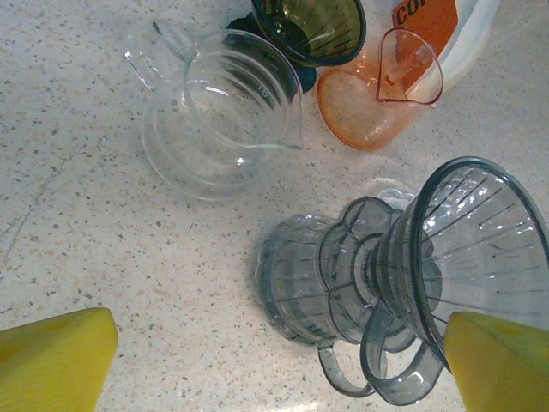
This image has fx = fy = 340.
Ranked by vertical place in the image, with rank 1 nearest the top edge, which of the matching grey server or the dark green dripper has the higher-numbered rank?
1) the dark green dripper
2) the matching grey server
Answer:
2) the matching grey server
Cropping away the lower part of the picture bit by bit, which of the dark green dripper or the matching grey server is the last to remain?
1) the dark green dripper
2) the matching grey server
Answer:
1) the dark green dripper
